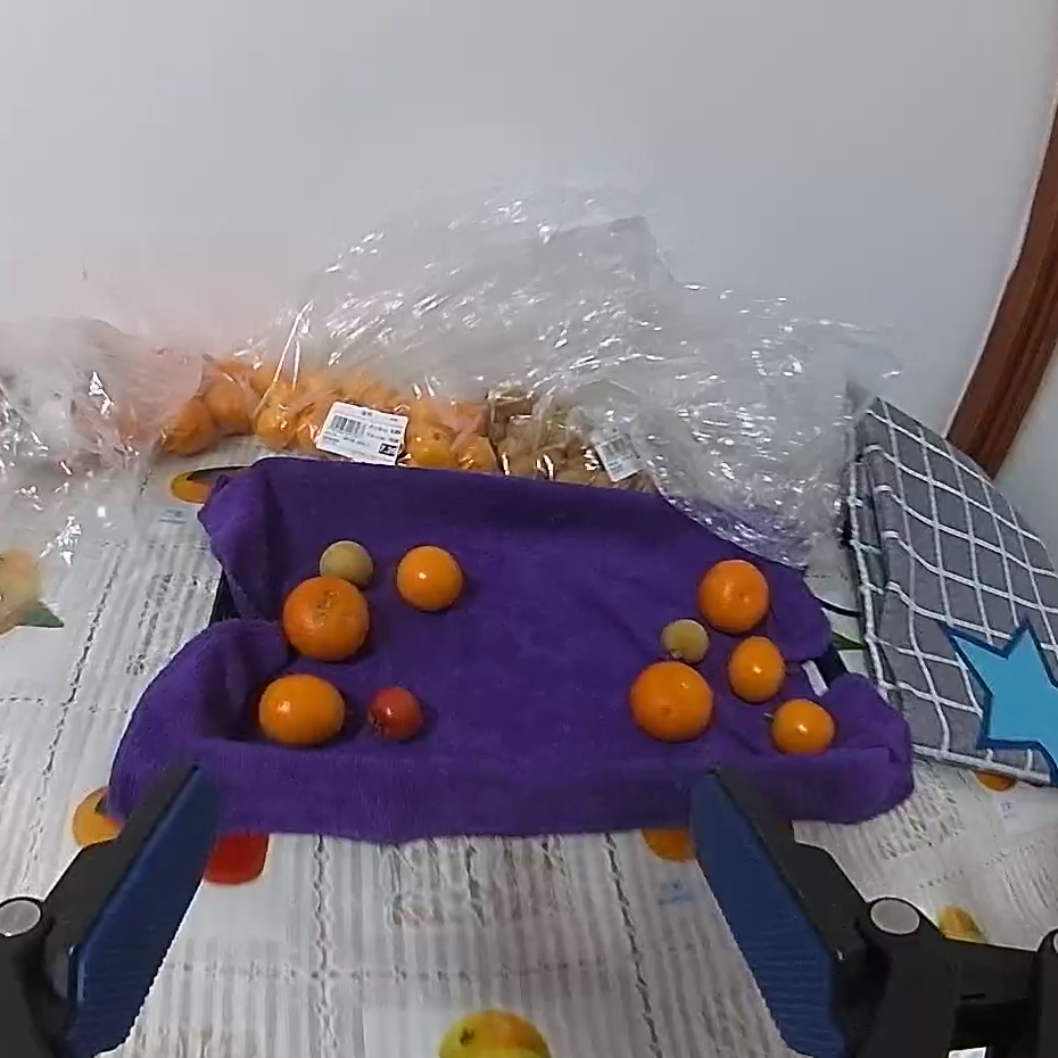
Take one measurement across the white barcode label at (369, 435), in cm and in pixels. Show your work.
Actual span ≈ 5.8 cm
Opposite edges: (322, 426), (404, 443)
Apparent span = √((404 − 322)² + (443 − 426)²) = 84 px
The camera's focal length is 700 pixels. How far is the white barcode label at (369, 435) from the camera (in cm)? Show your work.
Distance = focal length × actual span / apparent span = 700 × 5.8 / 84 = 48.3 cm
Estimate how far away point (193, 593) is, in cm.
36.5
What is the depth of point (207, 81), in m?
0.391
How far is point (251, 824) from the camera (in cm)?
26.6
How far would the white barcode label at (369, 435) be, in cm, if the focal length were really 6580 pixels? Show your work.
Distance = focal length × actual span / apparent span = 6580 × 5.8 / 84 = 454.3 cm
